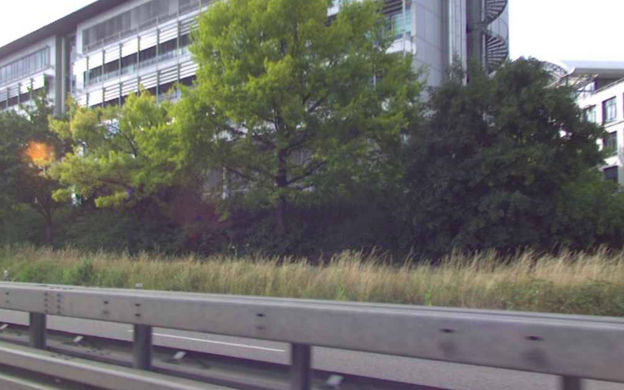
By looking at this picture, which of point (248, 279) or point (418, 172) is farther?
point (418, 172)

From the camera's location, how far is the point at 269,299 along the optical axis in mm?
19173

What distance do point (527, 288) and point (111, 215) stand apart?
2755 centimetres

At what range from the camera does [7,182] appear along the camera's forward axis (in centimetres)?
3706

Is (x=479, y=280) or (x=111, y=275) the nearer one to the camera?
(x=479, y=280)

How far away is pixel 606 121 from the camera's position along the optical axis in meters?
23.3

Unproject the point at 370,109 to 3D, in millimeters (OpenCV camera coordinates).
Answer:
(2355, -3409, 26249)

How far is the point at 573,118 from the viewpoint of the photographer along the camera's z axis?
2306 centimetres

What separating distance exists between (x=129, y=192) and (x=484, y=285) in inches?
954

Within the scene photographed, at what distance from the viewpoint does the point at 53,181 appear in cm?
3910

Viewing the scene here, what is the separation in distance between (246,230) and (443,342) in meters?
18.6

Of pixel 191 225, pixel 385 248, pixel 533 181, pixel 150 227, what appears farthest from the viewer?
pixel 150 227

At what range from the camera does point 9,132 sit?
39.9 m

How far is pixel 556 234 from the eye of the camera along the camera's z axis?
22.9 meters

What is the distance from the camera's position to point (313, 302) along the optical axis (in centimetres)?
1811

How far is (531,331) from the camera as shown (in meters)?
13.5

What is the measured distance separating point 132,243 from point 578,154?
2274 cm

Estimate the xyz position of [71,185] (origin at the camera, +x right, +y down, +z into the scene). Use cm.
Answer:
(-1395, -53, 3522)

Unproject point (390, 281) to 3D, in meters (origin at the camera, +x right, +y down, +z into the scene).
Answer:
(2.21, 2.39, 17.65)

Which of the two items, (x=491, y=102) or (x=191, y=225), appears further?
(x=191, y=225)

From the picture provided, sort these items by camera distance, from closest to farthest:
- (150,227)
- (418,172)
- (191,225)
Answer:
(418,172), (191,225), (150,227)

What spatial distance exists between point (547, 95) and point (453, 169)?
391cm

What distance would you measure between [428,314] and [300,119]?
395 inches
